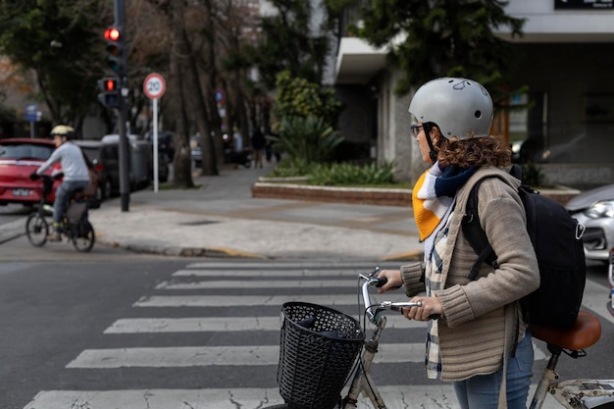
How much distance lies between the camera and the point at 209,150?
28172mm

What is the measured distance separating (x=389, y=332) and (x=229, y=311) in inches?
66.0

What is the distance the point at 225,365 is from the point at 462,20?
479 inches

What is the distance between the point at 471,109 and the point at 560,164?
20.2m

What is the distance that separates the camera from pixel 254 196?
774 inches

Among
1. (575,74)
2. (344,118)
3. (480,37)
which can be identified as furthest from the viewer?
(344,118)

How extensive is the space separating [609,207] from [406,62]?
8.35 meters

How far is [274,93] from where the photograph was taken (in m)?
44.0

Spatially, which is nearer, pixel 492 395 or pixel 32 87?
pixel 492 395

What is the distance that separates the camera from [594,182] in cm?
2119

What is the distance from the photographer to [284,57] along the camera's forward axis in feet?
101

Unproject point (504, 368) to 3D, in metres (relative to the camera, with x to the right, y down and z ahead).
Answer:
(0.68, 0.56, 2.56)

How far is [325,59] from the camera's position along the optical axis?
31.5 meters

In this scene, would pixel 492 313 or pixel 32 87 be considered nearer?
pixel 492 313

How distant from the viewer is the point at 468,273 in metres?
2.60

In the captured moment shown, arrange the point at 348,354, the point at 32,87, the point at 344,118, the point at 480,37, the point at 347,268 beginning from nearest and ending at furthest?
the point at 348,354
the point at 347,268
the point at 480,37
the point at 344,118
the point at 32,87

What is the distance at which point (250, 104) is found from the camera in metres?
55.5

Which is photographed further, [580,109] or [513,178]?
[580,109]

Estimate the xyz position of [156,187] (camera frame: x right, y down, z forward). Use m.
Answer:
(-4.32, -0.48, 21.50)

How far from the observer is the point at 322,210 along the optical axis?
16.4 metres

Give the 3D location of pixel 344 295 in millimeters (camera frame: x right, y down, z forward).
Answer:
(401, 970, 7973)

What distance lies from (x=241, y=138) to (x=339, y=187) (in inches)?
1179

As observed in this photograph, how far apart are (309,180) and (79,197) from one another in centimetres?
858
